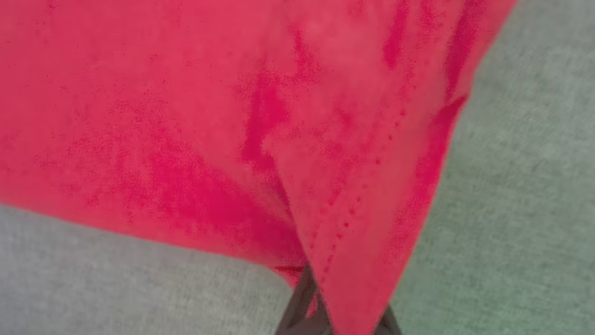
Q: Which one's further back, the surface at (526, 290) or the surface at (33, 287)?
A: The surface at (33, 287)
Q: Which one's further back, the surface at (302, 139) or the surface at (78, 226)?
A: The surface at (78, 226)
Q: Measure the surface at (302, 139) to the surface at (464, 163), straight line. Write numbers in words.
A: Five centimetres
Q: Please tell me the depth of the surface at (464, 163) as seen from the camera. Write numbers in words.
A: Twelve centimetres
